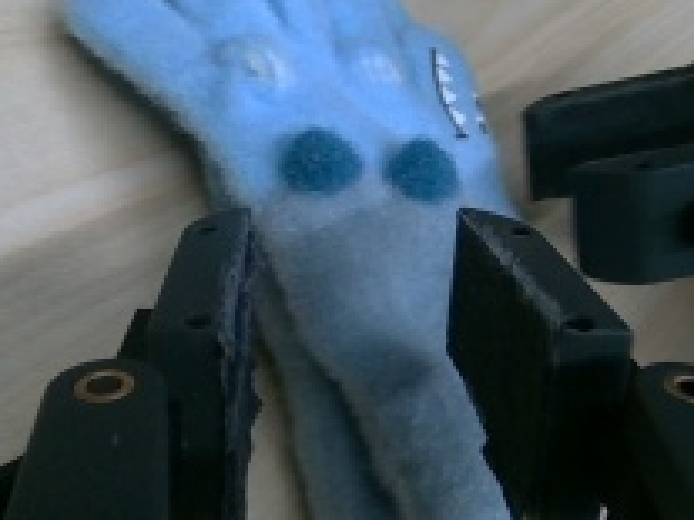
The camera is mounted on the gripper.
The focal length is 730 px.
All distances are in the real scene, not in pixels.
Distance of the point at column 377, row 92 relative to the point at column 484, row 132?
=> ~3.3 cm
Length of the straight line joining the point at column 162, row 109 and the point at column 477, row 330?
=> Roughly 7.8 cm in a straight line.
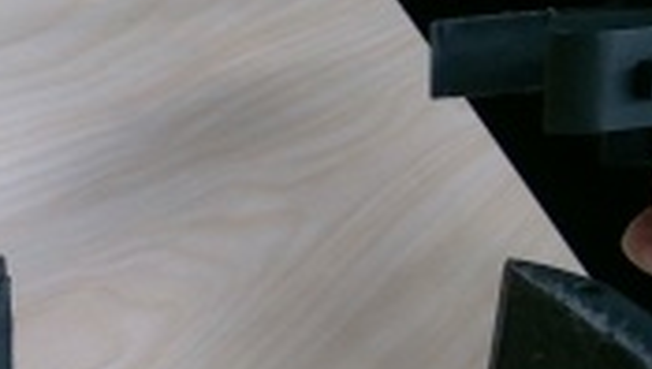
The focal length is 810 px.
Distance of the point at column 482, row 31 relative to the point at column 180, row 128?
=> ~13.7 cm
Length of the straight line joining the point at column 452, row 57 and the point at column 597, row 337?
=> Roughly 18.5 cm in a straight line.
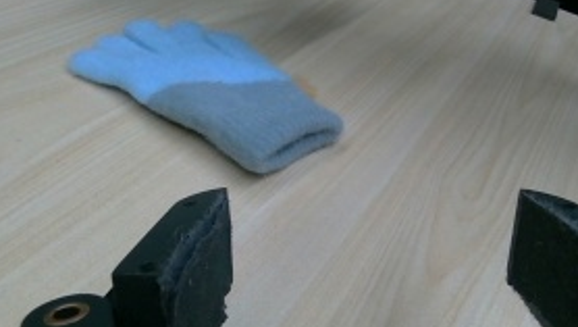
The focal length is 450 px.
Distance of the point at column 302, row 292 relative to the point at column 28, row 265?
=> ~9.1 cm
Length of the straight line joining the point at column 196, row 325 and the point at column 248, row 80?
=> Roughly 17.0 cm in a straight line.
